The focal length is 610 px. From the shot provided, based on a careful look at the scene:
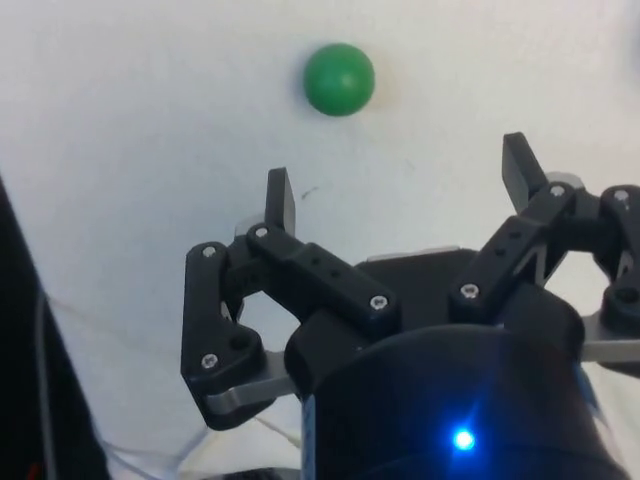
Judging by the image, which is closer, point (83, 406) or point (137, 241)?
point (137, 241)

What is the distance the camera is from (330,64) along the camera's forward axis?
1.172ft

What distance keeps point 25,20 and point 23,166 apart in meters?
0.112

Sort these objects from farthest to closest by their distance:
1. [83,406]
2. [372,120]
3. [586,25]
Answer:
1. [83,406]
2. [372,120]
3. [586,25]

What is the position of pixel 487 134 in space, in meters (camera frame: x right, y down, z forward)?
(0.113, -0.079, 0.417)

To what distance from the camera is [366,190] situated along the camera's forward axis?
1.476 feet

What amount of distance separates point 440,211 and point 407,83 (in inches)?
4.17

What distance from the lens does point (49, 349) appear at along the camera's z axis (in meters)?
0.581

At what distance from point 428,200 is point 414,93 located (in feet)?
0.281

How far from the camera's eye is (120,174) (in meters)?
0.452

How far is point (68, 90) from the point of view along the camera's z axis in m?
0.413

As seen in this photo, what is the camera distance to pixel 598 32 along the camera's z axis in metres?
0.370

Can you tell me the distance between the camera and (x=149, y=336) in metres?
0.561

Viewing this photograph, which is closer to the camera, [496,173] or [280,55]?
[280,55]

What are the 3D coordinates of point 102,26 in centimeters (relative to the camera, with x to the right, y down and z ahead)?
(-13.7, -14.1, 38.4)

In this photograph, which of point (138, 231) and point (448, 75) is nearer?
point (448, 75)

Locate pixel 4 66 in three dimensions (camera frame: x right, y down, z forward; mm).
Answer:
(-210, -122, 404)

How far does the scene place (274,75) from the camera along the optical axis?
39.8 centimetres

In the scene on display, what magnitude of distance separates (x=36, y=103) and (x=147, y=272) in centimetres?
15.8

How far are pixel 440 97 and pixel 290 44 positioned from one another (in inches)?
4.07

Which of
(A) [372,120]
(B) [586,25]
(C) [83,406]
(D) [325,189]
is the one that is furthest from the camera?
(C) [83,406]

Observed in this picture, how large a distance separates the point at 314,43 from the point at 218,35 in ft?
0.198

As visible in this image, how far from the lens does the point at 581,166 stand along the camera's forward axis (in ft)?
1.406
